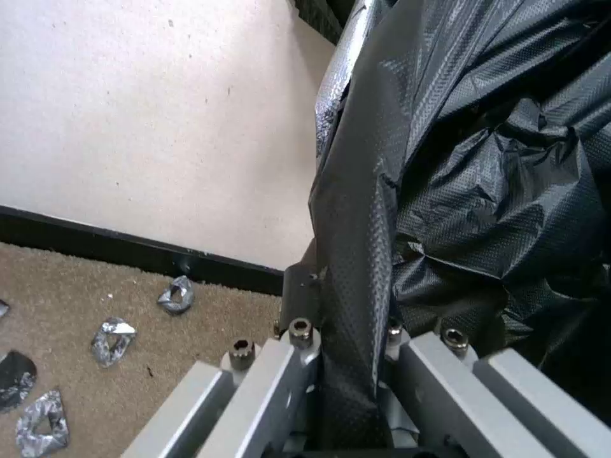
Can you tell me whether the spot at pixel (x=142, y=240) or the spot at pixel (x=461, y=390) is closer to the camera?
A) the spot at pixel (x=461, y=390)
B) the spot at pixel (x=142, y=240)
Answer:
A
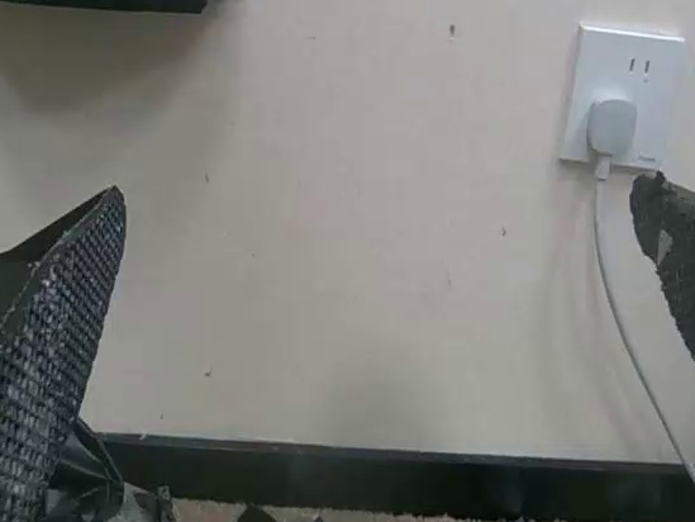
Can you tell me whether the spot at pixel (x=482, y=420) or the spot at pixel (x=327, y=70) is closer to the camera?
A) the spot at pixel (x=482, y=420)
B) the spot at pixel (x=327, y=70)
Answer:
B
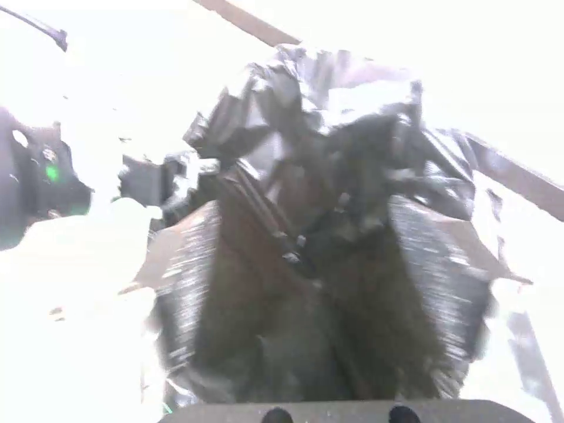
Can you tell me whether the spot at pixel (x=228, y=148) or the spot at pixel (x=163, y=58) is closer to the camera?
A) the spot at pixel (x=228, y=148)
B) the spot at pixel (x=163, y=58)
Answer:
A
